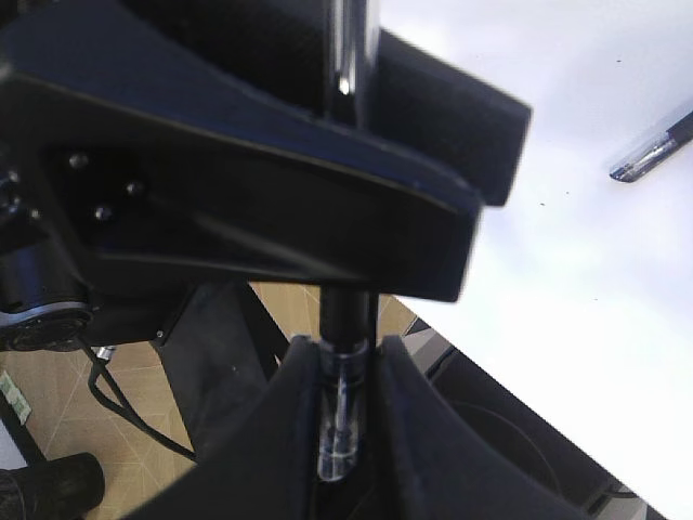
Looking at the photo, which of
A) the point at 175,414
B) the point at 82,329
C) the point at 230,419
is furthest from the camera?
the point at 175,414

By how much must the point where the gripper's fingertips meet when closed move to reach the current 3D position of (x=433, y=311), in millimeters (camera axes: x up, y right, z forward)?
(-28, 65, 274)

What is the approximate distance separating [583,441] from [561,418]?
0.018m

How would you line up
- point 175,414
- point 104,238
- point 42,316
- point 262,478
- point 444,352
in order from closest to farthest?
1. point 262,478
2. point 104,238
3. point 42,316
4. point 444,352
5. point 175,414

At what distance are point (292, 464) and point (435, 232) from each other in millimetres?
40

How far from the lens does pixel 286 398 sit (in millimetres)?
89

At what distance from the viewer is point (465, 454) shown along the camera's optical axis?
73mm

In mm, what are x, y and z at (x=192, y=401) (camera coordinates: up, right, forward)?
(-157, -152, 520)

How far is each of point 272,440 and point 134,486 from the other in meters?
2.082

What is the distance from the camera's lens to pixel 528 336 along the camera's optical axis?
35.9 cm

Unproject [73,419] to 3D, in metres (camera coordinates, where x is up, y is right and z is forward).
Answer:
(-0.687, -1.054, 2.050)

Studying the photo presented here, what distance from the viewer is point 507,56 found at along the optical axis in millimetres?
374

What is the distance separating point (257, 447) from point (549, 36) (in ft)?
1.188

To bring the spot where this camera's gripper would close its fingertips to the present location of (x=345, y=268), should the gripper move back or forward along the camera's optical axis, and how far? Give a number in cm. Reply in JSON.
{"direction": "back", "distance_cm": 3.1}

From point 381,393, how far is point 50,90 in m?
0.070

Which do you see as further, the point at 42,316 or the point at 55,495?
the point at 55,495

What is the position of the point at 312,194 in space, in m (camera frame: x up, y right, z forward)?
(0.007, -0.006, 0.083)

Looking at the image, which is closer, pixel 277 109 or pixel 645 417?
pixel 277 109

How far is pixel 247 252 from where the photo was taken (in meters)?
0.091

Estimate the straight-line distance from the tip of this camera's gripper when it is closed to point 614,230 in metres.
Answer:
0.273

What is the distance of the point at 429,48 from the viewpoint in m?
0.407

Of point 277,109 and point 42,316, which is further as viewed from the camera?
point 42,316

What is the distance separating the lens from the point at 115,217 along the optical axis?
0.090 meters

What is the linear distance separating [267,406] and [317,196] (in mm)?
35

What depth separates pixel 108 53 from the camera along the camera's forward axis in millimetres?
80

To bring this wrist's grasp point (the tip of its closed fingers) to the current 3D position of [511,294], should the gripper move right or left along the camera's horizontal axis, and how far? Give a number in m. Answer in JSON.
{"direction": "right", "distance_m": 0.113}

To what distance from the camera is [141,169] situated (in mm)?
85
